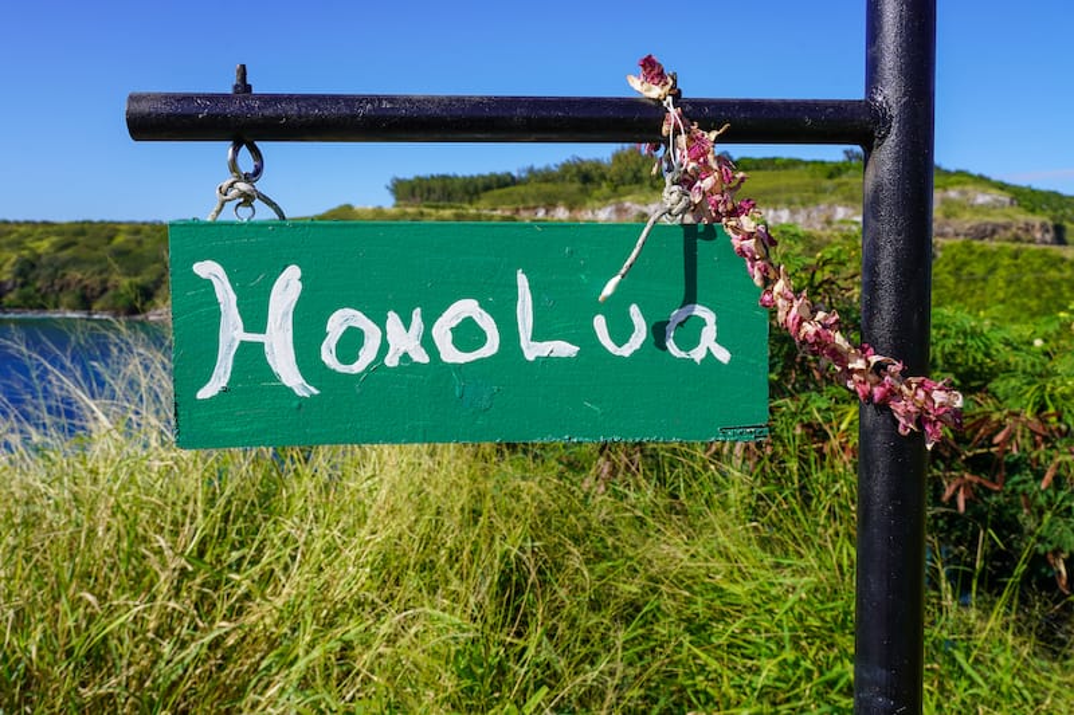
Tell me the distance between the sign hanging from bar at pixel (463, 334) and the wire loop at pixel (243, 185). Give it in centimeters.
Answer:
22.6 centimetres
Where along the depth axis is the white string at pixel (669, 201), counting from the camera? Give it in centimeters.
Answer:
97.8 centimetres
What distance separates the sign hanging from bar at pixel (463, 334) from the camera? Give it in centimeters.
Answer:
99.0 centimetres
